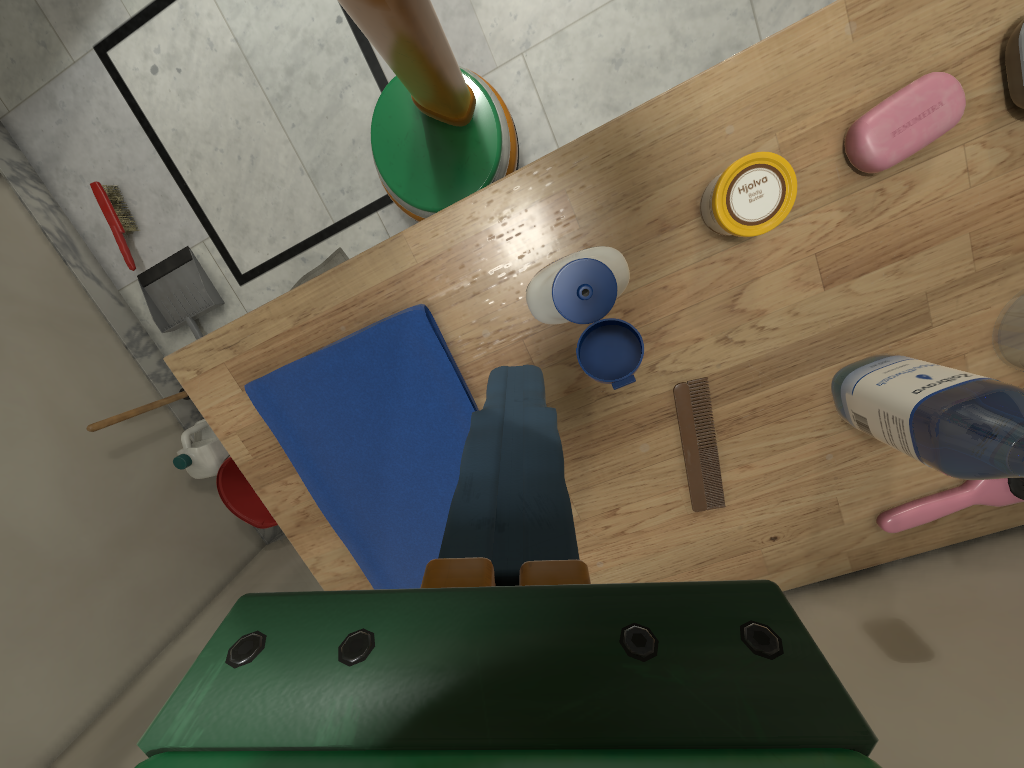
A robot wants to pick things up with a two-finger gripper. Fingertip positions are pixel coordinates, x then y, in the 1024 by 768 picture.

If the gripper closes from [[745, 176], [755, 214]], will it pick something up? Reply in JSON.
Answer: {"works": false, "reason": "too_narrow"}

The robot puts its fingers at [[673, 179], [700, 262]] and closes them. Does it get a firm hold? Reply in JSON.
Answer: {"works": false, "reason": "slips"}

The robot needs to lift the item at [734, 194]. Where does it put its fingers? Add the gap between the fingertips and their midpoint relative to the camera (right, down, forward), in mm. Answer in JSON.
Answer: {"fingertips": [[732, 150], [745, 246]], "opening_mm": 90, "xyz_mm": [220, -178, 389]}

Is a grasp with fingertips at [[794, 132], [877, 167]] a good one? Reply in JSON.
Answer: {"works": false, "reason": "finger_hits_object"}

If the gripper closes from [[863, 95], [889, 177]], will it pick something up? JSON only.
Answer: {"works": true}

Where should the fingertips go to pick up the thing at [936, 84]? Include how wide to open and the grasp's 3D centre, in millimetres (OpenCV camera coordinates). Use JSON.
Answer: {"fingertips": [[876, 89], [908, 164]], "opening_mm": 76, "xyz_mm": [356, -240, 374]}

